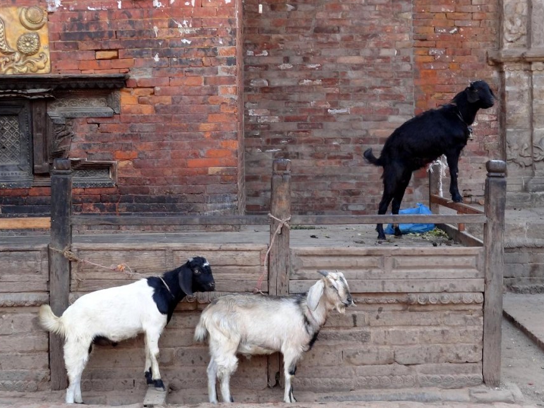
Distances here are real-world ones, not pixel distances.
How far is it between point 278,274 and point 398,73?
5.10 m

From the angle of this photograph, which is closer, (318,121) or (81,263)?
(81,263)

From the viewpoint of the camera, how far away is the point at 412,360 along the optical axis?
6198 millimetres

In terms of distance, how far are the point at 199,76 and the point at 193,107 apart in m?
0.36

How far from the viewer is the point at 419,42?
10646mm

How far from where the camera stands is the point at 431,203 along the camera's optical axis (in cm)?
837

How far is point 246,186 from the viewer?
10.2 meters

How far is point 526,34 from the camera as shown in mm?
10624

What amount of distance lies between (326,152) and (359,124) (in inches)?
24.2

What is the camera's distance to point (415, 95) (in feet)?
35.0

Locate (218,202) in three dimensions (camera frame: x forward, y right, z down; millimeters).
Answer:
(8189, -618, -22)

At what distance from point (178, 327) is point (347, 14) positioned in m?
5.81

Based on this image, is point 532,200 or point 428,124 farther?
point 532,200

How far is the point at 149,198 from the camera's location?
26.8 ft

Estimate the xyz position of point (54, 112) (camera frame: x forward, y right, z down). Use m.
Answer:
(8.14, -2.53, -1.06)

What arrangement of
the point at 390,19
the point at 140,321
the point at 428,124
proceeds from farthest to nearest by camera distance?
1. the point at 390,19
2. the point at 428,124
3. the point at 140,321

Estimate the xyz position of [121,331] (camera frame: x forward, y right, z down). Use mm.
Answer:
(5773, -1234, 1048)

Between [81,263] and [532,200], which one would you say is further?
[532,200]

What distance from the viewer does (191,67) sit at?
26.3ft

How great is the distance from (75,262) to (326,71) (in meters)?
5.34

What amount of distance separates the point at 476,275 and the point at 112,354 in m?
3.25

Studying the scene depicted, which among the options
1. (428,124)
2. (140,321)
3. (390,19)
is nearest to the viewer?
(140,321)

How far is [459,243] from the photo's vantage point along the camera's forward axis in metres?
7.02
